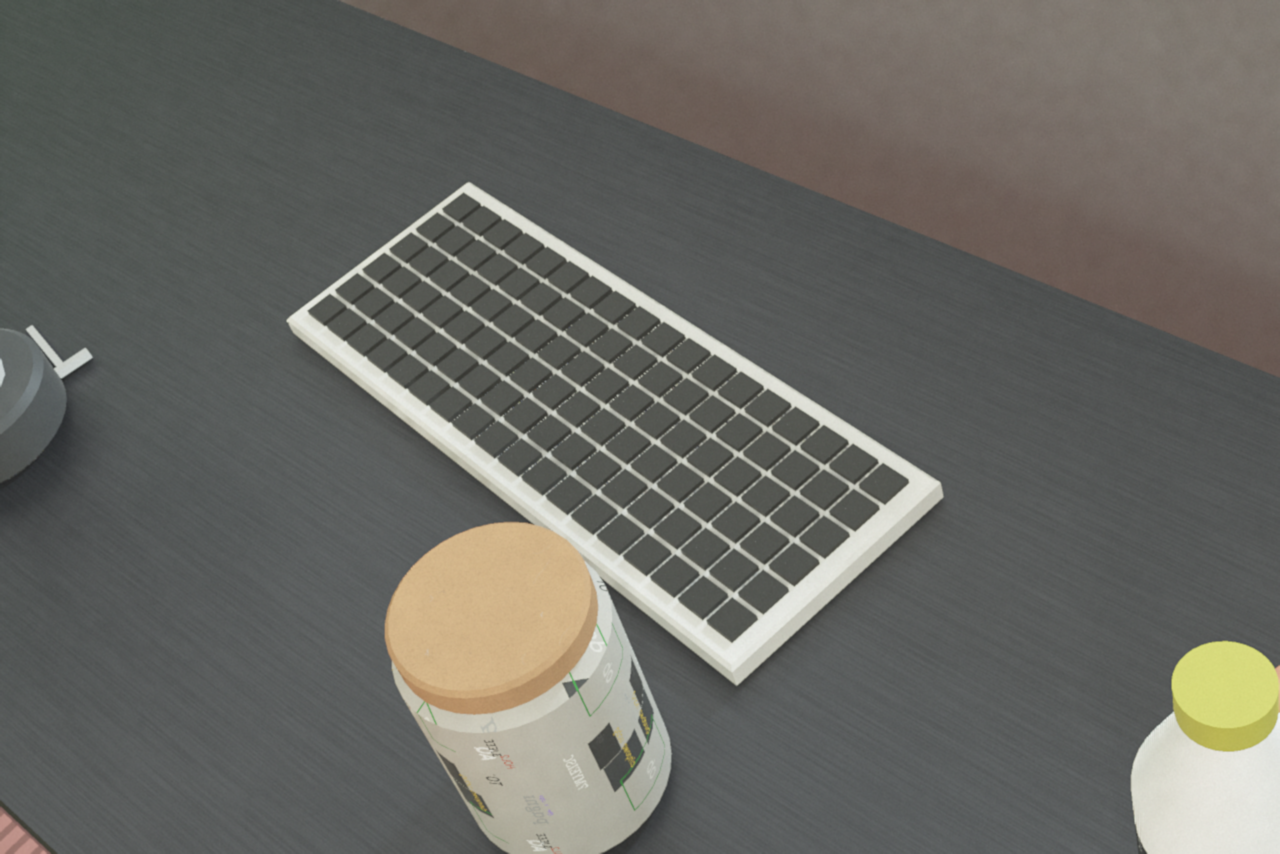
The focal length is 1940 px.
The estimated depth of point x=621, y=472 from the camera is 90.7 cm.
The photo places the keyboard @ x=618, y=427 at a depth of 92.6 cm.
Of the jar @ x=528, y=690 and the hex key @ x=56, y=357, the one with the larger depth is the hex key.
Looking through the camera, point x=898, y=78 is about 138.0 cm away.
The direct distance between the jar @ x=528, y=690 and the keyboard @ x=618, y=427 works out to 23.9 cm.
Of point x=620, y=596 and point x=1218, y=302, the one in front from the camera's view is point x=620, y=596.
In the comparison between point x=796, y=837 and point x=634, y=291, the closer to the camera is point x=796, y=837.
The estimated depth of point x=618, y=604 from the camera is 87.7 cm.
